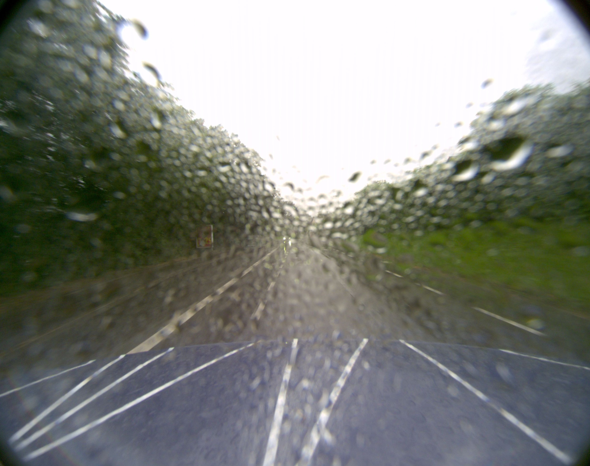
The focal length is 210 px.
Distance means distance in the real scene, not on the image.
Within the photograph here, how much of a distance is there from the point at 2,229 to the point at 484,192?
48.4ft

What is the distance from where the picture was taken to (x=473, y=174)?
756 cm

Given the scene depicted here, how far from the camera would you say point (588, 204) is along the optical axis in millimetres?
5363

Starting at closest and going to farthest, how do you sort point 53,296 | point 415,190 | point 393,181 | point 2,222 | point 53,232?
1. point 2,222
2. point 53,296
3. point 53,232
4. point 415,190
5. point 393,181

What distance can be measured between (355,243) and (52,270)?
58.4 feet

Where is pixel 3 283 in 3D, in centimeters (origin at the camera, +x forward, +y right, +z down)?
(519, -733, 121)

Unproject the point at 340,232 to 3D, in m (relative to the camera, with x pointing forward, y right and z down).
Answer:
(33.80, 7.23, -0.48)

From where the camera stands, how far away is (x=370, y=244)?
51.2 ft

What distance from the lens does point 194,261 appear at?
13.6 m

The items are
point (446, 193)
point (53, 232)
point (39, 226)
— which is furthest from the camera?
point (446, 193)

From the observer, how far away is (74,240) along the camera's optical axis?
22.1ft

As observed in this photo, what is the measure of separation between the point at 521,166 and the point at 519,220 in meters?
1.96

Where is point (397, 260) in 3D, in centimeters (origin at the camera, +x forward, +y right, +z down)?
(988, 482, 120)

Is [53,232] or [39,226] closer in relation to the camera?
[39,226]

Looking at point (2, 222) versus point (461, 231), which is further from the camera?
point (461, 231)

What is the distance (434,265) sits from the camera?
736 cm

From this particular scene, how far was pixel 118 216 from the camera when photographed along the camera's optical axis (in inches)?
350

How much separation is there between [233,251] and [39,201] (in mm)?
15016

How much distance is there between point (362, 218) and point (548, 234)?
1641 cm

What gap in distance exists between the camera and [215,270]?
1049cm

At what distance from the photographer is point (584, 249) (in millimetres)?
4750

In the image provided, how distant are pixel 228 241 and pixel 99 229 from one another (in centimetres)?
1640

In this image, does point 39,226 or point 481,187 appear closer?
point 39,226
